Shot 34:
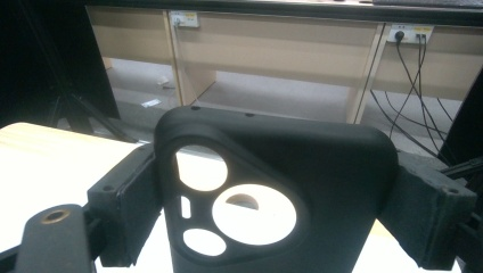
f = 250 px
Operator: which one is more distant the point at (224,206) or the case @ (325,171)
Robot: point at (224,206)
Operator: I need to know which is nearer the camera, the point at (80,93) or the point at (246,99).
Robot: point at (80,93)
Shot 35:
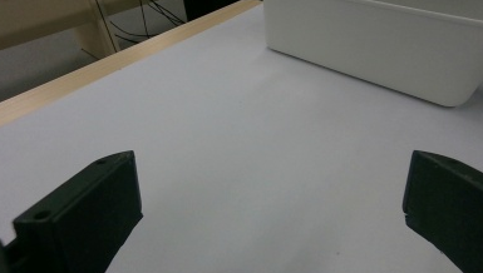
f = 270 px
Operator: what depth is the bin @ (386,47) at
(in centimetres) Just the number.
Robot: 29.4
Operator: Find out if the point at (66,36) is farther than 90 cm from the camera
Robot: Yes.
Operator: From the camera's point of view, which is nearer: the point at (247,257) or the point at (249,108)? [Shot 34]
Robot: point at (247,257)
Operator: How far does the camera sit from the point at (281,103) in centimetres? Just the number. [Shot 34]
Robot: 195.9
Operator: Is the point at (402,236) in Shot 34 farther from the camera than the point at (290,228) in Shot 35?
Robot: No.
